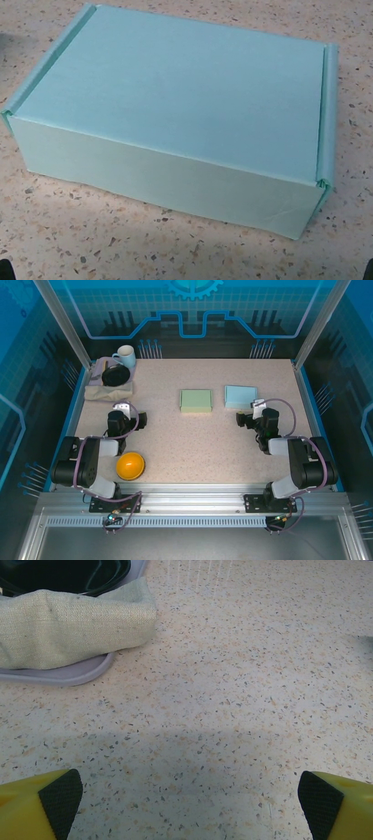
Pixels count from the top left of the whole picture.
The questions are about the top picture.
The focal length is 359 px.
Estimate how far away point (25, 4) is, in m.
0.300
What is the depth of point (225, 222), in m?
0.181
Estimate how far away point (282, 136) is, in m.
0.159
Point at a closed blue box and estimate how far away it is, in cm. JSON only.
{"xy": [172, 115], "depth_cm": 16.7}
